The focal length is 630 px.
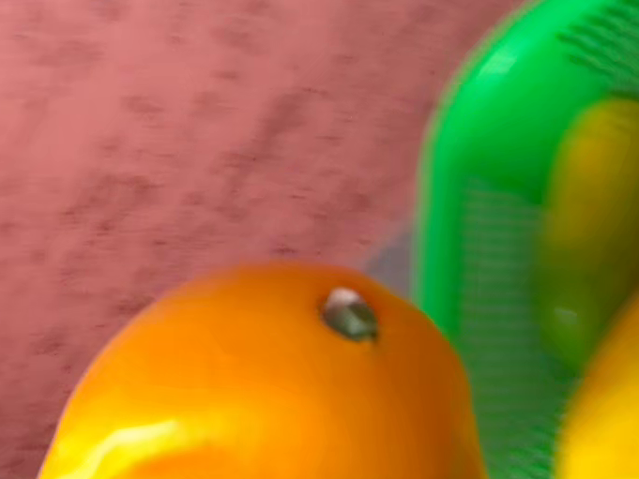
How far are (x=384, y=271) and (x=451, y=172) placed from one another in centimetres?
18.1

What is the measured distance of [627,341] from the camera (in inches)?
10.50

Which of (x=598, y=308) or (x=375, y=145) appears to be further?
(x=375, y=145)

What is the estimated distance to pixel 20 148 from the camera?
43.4 cm

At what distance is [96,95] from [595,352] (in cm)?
32.6

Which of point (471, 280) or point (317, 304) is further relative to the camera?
point (471, 280)

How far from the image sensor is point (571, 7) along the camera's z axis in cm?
30.6

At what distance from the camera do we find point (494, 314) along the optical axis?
0.310 metres

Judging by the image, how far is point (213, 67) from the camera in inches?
16.32

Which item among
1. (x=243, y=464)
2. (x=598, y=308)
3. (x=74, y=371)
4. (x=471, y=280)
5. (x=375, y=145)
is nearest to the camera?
(x=243, y=464)

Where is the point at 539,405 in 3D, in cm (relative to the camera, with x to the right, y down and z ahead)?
(9.6, 7.0, 30.1)

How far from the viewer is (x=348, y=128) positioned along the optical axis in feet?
1.528

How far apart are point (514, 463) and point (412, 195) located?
26.6 centimetres

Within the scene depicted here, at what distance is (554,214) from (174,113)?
0.254m

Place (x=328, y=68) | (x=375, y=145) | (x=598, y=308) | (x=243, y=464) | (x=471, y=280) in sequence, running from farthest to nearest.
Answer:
(x=375, y=145) > (x=328, y=68) > (x=471, y=280) > (x=598, y=308) > (x=243, y=464)

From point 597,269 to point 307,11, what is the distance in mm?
221

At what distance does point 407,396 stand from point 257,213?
449 mm

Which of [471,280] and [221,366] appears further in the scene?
[471,280]

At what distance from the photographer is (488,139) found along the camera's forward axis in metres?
0.337

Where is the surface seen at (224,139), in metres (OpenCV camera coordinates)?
(-0.072, -0.068, 0.456)

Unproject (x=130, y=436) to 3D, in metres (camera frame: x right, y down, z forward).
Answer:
(-0.020, 0.019, 0.065)

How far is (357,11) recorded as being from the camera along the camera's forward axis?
15.94 inches

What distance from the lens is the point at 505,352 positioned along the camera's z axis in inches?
12.00
